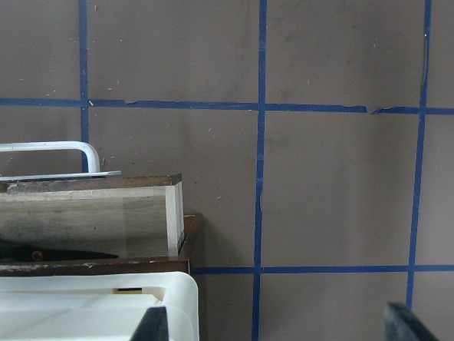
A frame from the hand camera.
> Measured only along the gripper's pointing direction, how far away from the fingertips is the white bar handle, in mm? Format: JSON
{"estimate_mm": 336}
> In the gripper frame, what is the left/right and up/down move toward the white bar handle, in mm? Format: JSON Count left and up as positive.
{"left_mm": 286, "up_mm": 77}
